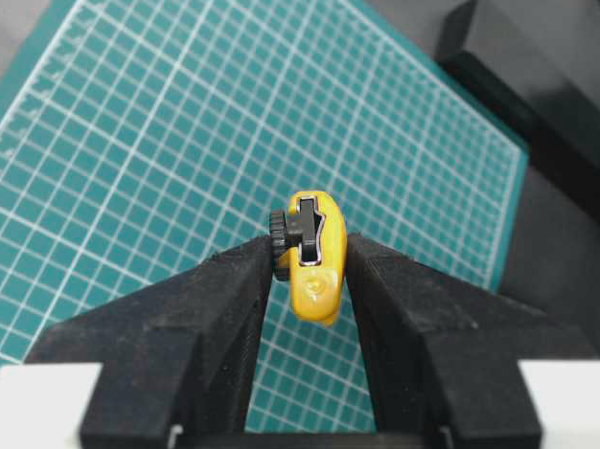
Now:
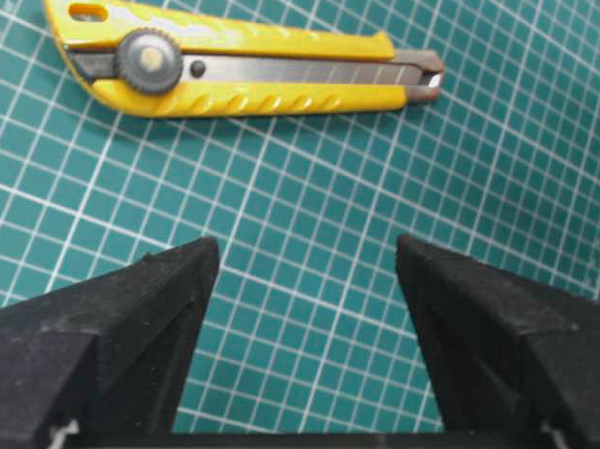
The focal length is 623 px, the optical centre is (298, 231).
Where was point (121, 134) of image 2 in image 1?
[64, 297]
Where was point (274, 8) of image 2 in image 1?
[197, 200]
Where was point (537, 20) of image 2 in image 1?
[402, 213]
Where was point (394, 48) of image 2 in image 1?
hidden
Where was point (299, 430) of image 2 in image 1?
out of view
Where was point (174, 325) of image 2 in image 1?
on the gripper
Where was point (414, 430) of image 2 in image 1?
out of view
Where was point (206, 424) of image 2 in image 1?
out of view
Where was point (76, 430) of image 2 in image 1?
on the gripper
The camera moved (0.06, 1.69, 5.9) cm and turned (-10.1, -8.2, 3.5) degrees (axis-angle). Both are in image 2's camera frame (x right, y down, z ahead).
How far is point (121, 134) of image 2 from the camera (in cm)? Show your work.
Match in image 1: (64, 297)
Lens distortion: small
Without the rotation = (64, 297) rotated by (10.1, 8.2, -3.5) degrees = (163, 197)
Parallax in y = 197 - 134 = 63 px
Pixels from centre = 197 - 231 = -34 px
Depth = (focal length * move down - pixels from centre * move ahead) / parallax = (623 * 1.69 - (-34) * 5.9) / 63 = (1052.87 - (-200.6)) / 63 = 1253.47 / 63 = 19.9 cm
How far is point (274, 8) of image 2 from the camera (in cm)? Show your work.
Match in image 1: (197, 200)
Lens distortion: small
Without the rotation = (197, 200) rotated by (10.1, 8.2, -3.5) degrees = (281, 92)
Parallax in y = 92 - 8 = 84 px
Pixels from centre = 92 - 231 = -139 px
Depth = (focal length * move down - pixels from centre * move ahead) / parallax = (623 * 1.69 - (-139) * 5.9) / 84 = (1052.87 - (-820.1)) / 84 = 1872.97 / 84 = 22.3 cm
